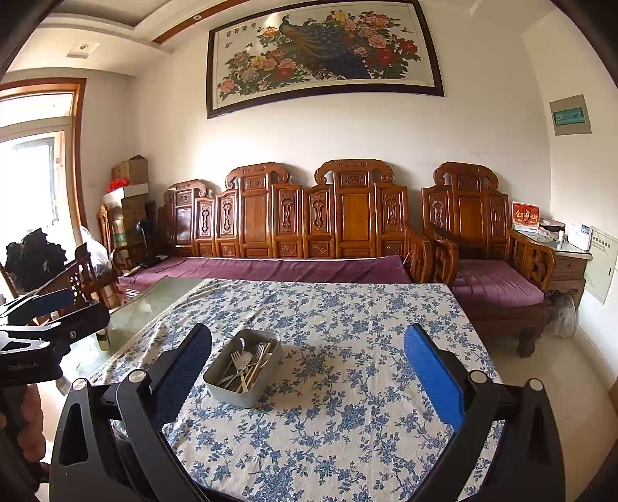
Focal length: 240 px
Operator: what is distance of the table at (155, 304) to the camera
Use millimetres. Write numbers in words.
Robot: eight hundred forty-three millimetres
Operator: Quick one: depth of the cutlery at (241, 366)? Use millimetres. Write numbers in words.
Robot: five hundred nine millimetres
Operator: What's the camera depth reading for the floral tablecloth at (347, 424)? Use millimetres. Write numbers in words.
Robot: three hundred sixty-three millimetres
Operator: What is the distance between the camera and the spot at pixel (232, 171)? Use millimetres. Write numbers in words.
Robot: one thousand six hundred sixty-one millimetres
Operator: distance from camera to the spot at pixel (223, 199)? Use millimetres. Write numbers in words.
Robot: one thousand seven hundred thirty millimetres
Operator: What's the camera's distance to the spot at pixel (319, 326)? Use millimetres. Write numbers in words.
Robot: six hundred eighty-three millimetres
